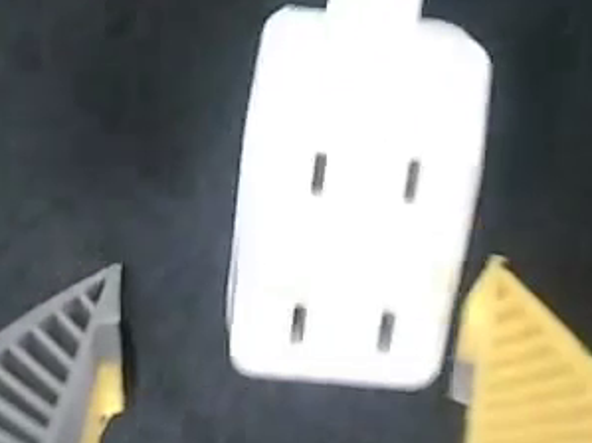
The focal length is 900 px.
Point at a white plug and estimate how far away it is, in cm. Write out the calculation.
Position in the image: (365, 131)
Endpoints: (243, 161), (477, 185)
Span in pixels = sqrt((477 - 243)^2 + (185 - 161)^2) = 235 px
Actual span ≈ 3.0 cm
Distance = focal length * actual span / span in pixels = 900 * 3.0 / 235 = 11.5 cm
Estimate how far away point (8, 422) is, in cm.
9.6
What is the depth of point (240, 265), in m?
0.121
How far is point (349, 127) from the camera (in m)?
0.114
